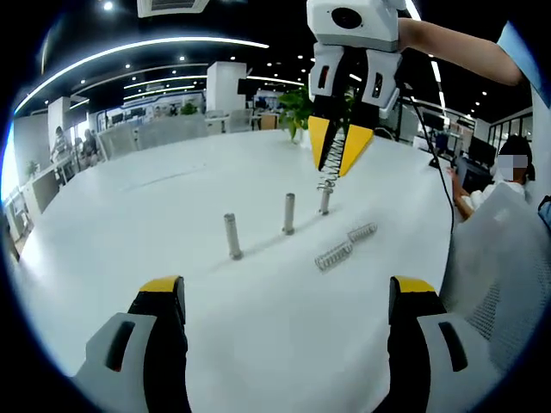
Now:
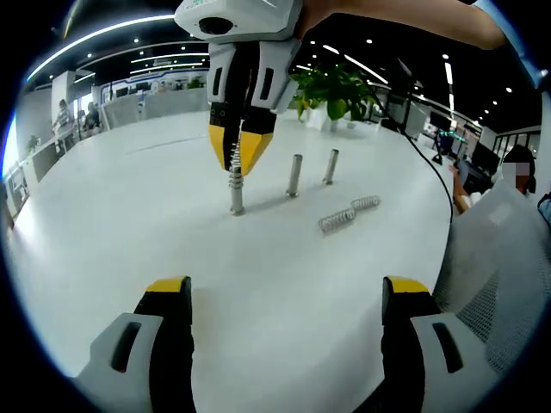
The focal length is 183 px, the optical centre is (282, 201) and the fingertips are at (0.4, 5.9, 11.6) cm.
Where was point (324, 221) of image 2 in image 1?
[320, 260]
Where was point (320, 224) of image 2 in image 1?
[317, 263]
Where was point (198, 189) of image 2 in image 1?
[197, 231]
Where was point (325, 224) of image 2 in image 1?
[322, 263]
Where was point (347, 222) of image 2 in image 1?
[344, 255]
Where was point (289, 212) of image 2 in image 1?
[287, 251]
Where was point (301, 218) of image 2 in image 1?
[299, 255]
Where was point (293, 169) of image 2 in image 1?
[286, 208]
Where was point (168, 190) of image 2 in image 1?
[169, 233]
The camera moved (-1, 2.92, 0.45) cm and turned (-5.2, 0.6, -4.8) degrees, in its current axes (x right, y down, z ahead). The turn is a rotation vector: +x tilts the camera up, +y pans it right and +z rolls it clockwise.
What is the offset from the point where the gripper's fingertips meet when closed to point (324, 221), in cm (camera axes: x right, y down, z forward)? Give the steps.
Match in image 1: (320, 260)
Lens distortion: too large to triangulate
Estimated depth: about 20.5 cm
Right of the camera: about 4.8 cm
Down from the camera: about 2.4 cm
From the fingertips = (right, down, depth) - fingertips = (4.8, 2.4, 20.5) - (0.4, 5.9, 11.6) = (4.4, -3.5, 8.9) cm
If I closed now, would that point be between the fingertips? no
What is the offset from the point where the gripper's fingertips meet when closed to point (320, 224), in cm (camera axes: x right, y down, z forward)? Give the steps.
Match in image 1: (317, 263)
Lens distortion: too large to triangulate
Estimated depth: about 20.4 cm
Right of the camera = (x - centre x) * depth / focal length = (320 - 282) * 20.4 / 183 = 4.2 cm
Down from the camera = (y - centre y) * depth / focal length = (224 - 201) * 20.4 / 183 = 2.6 cm
From the fingertips = (right, down, depth) - fingertips = (4.2, 2.6, 20.4) - (0.4, 5.9, 11.6) = (3.8, -3.3, 8.8) cm
If I closed now, would that point be between the fingertips? no
